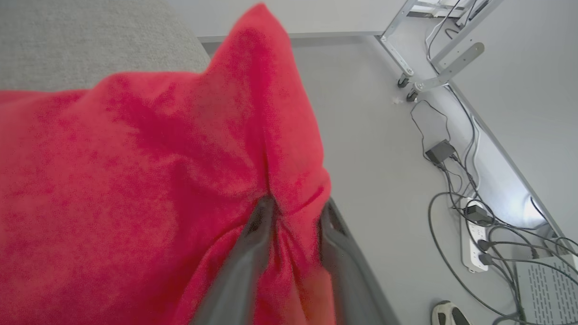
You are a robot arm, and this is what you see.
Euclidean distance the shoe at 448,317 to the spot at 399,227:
0.24 metres
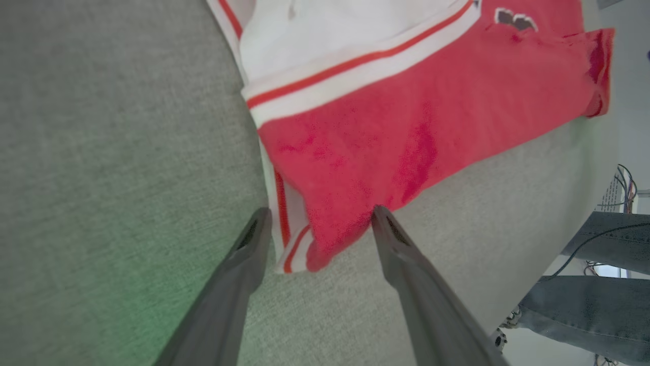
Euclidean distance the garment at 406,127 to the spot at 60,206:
0.18 metres
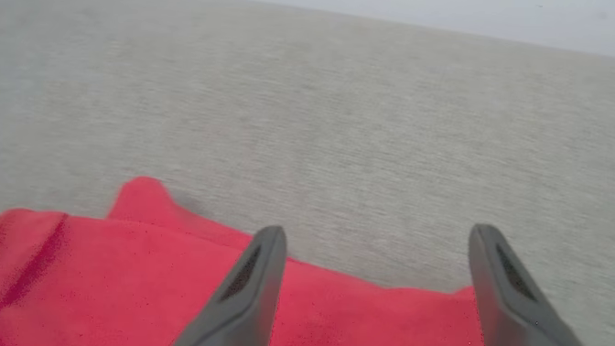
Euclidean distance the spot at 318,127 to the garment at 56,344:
0.17 metres
